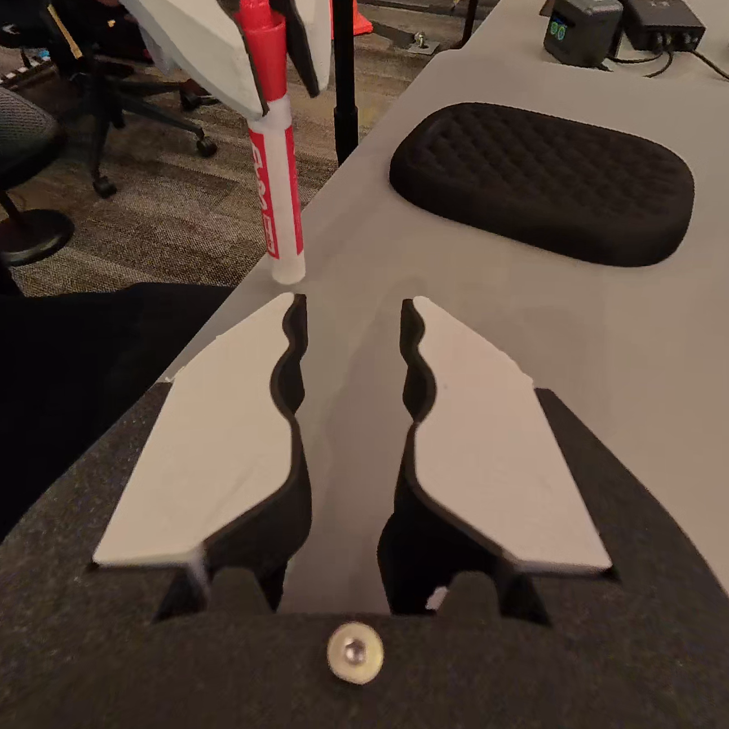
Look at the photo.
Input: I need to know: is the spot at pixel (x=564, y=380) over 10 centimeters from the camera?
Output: Yep.
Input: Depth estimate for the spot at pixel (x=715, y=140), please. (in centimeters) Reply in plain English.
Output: The camera is separated from the spot at pixel (x=715, y=140) by 33.6 centimeters.
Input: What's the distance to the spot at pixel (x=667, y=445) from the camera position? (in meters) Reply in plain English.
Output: From the lens, the spot at pixel (x=667, y=445) is about 0.197 meters away.
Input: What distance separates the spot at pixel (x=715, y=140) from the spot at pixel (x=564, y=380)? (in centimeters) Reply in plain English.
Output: Measured in 3D, the distance from the spot at pixel (x=715, y=140) to the spot at pixel (x=564, y=380) is 27.0 centimeters.
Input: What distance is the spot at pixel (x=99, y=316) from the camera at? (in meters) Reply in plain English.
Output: Looking through the camera, the spot at pixel (x=99, y=316) is about 0.291 meters away.
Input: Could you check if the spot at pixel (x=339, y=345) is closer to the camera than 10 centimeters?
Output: Nope.
